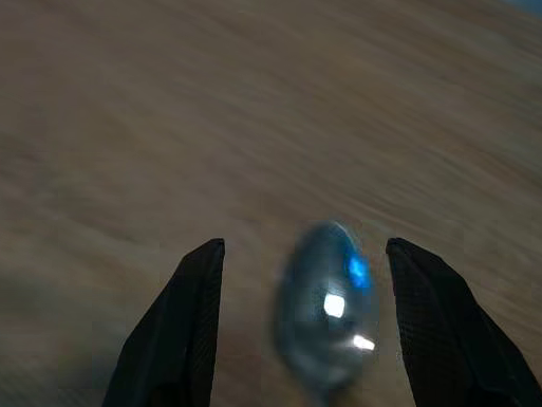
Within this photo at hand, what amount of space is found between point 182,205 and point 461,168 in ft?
0.485

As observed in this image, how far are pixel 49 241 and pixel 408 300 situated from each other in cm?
14.6

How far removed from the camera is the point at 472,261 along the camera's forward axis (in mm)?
195

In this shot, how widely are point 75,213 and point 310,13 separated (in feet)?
0.720

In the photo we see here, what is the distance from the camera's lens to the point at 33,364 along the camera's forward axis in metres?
0.143

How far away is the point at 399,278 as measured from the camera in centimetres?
9.2

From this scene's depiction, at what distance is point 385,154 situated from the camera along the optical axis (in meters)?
0.227

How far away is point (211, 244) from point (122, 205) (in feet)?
0.320

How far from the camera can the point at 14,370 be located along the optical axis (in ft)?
0.462

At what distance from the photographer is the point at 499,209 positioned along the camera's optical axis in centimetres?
21.6

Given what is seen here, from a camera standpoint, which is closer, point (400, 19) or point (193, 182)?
point (193, 182)

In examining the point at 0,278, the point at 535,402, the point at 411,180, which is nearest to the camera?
the point at 535,402

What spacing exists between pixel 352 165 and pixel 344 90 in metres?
0.061

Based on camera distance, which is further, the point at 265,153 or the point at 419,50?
the point at 419,50

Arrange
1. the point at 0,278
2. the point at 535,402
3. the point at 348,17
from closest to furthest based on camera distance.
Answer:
the point at 535,402 < the point at 0,278 < the point at 348,17

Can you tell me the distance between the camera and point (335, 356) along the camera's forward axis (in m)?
0.146

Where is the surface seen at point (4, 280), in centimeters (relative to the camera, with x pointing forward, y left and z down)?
(15.8, 10.0, 2.9)

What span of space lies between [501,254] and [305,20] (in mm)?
199

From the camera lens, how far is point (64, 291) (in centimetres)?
16.0

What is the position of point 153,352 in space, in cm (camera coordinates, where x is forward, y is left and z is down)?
(6.7, 1.9, 2.4)

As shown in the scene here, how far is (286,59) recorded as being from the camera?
26.7 cm

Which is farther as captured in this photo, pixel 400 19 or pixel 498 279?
pixel 400 19

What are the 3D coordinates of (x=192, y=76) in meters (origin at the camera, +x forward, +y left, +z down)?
(0.244, 0.045, -0.073)
